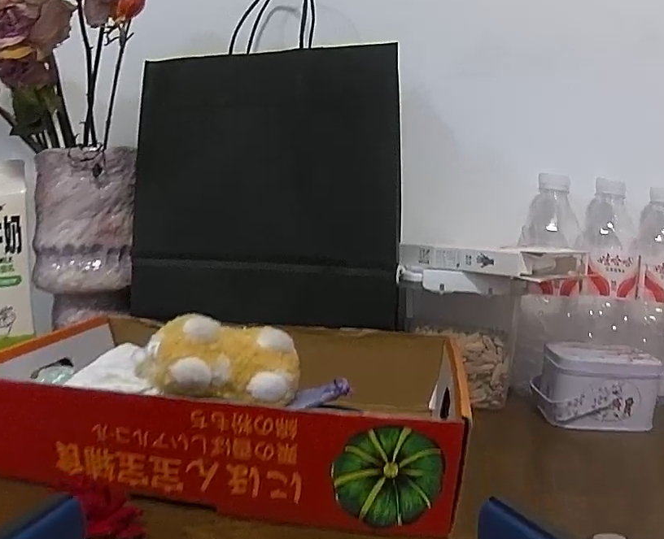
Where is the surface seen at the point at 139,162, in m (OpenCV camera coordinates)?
(-0.183, -0.108, 0.561)

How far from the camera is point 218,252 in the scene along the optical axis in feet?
1.809

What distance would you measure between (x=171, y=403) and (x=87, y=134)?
356 mm

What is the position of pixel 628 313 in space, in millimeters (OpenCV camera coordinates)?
(298, 35, 555)

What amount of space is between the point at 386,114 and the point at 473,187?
0.160m

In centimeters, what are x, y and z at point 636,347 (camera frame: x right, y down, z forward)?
(31.0, 6.9, 55.5)

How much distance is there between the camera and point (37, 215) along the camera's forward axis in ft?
1.864

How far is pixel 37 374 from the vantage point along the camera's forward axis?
43.0 cm

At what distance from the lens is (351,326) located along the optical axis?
531 mm

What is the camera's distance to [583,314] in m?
0.564

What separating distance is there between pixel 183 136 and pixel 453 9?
1.045 ft

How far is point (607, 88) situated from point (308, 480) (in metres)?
0.524

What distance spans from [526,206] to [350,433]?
15.79 inches

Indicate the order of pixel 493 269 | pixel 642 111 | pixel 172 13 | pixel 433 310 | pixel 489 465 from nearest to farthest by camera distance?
1. pixel 489 465
2. pixel 493 269
3. pixel 433 310
4. pixel 642 111
5. pixel 172 13

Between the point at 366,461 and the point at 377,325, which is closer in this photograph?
the point at 366,461

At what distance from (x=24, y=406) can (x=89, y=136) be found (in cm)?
32.1

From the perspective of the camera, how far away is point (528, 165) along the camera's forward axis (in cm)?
61.0

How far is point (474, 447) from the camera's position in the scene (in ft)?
1.437

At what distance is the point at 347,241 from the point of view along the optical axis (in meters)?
0.527

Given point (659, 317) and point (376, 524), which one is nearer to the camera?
point (376, 524)

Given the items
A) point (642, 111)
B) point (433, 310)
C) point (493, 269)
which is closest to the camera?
point (493, 269)

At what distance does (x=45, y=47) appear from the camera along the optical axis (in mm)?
487

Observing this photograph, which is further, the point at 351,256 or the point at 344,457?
the point at 351,256
